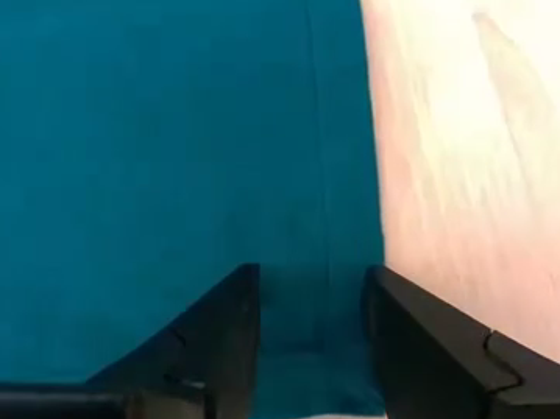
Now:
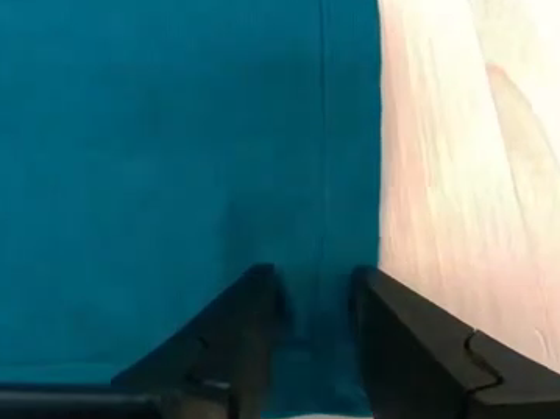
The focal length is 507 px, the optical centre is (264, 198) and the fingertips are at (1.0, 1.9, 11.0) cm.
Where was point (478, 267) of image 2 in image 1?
[484, 255]
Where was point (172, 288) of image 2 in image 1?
[168, 296]
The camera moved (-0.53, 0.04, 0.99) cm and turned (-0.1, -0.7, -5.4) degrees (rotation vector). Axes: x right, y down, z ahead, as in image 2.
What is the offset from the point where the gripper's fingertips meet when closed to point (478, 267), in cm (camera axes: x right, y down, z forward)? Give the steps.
Match in image 1: (484, 255)
Lens distortion: small
Corrected for the turn = (484, 255) rotated by (0.1, 0.7, 5.4) degrees = (485, 275)
Parallax in y = 275 − 267 = 8 px, too small to triangulate
Estimated depth ≈ 10.1 cm
Right of the camera = (x − centre x) × depth ÷ focal length = (478 − 264) × 10.1 ÷ 507 = 4.3 cm
Down from the camera = (y − centre y) × depth ÷ focal length = (267 − 198) × 10.1 ÷ 507 = 1.4 cm
Offset = (right, down, depth) − fingertips = (4.3, 1.4, 10.1) − (1.0, 1.9, 11.0) = (3.3, -0.5, -0.9) cm
Between the fingers? maybe
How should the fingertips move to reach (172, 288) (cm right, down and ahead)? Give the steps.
Match in image 1: (168, 296)
Lens distortion: small
Corrected for the turn = (168, 296) rotated by (0.1, 0.7, 5.4) degrees = (166, 286)
Parallax in x = 166 − 172 = -6 px, too small to triangulate
Estimated depth ≈ 10.6 cm
Right of the camera = (x − centre x) × depth ÷ focal length = (172 − 264) × 10.6 ÷ 507 = -1.9 cm
Down from the camera = (y − centre y) × depth ÷ focal length = (288 − 198) × 10.6 ÷ 507 = 1.9 cm
Offset = (right, down, depth) − fingertips = (-1.9, 1.9, 10.6) − (1.0, 1.9, 11.0) = (-2.9, 0.0, -0.4) cm
Between the fingers? maybe
